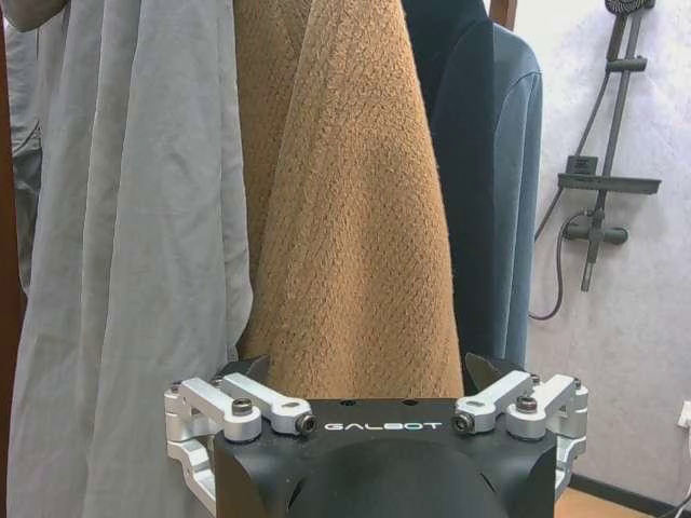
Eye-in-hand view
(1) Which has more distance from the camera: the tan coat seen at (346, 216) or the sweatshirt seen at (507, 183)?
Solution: The sweatshirt.
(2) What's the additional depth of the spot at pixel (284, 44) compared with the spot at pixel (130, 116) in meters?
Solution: About 0.073 metres.
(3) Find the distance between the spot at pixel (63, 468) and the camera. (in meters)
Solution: About 0.247 metres.
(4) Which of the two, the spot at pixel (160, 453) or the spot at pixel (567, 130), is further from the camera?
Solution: The spot at pixel (567, 130).
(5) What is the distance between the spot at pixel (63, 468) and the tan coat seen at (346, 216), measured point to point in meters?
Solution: About 0.222 metres.
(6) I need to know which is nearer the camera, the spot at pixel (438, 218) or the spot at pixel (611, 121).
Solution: The spot at pixel (438, 218).
